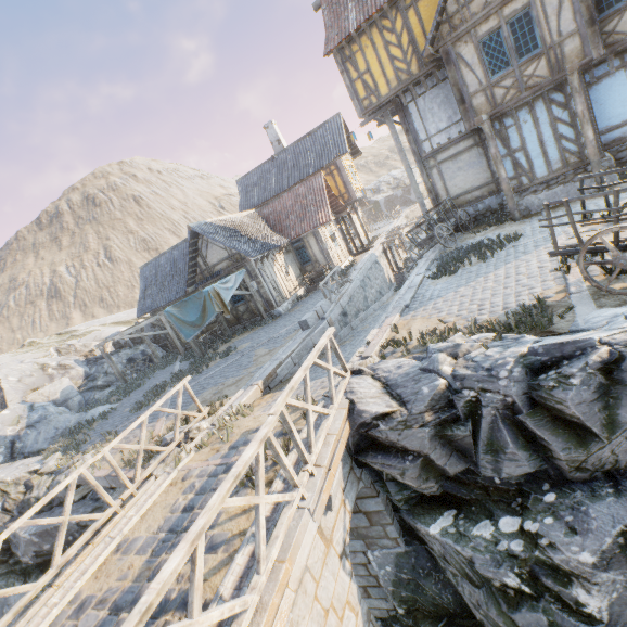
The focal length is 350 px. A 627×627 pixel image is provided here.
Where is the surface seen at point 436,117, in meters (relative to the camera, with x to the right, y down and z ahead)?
(5.53, -8.82, 16.12)

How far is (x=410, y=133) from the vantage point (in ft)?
55.8

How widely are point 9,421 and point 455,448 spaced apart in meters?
20.6

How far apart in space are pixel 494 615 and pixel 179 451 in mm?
6717

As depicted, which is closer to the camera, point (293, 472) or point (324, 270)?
point (293, 472)

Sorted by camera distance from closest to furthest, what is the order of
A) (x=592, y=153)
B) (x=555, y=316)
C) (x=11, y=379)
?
(x=555, y=316) < (x=592, y=153) < (x=11, y=379)

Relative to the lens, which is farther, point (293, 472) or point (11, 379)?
point (11, 379)

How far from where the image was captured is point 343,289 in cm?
1692

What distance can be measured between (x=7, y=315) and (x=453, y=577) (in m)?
97.2

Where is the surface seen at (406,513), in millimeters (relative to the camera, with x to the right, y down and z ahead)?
(1882, 4080, 7001)

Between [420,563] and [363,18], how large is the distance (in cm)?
1931

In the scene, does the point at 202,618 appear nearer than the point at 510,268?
Yes

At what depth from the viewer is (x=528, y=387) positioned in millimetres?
5342

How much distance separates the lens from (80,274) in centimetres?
7503

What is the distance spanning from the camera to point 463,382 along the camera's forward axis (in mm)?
5760

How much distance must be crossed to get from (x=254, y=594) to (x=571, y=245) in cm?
719

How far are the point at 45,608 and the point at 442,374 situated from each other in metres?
6.96

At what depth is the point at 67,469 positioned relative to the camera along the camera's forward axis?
10828 mm

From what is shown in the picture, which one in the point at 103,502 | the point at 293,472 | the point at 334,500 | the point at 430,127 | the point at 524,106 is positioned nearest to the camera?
the point at 293,472

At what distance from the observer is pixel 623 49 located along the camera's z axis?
40.0 ft

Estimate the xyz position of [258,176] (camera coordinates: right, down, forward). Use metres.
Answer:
(-4.59, -11.37, 29.08)

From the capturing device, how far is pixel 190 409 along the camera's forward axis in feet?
35.9

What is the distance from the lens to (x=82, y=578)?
16.5ft
